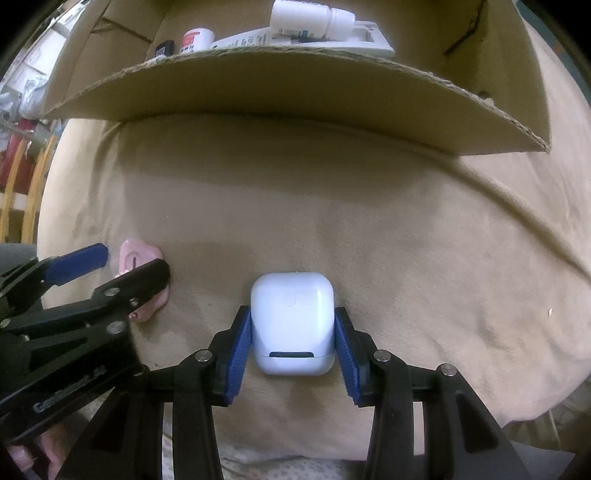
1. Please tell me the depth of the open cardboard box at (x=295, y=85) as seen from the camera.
7.6 centimeters
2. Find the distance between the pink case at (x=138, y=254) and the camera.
12.5 centimeters
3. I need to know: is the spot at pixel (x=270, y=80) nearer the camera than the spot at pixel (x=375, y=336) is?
yes
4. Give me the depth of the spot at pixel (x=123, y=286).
7.7 centimeters
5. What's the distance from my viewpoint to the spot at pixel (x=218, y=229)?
13.0 centimeters
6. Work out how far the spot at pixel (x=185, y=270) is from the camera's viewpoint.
13.0 centimeters
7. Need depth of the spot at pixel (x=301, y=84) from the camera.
7.4 centimeters
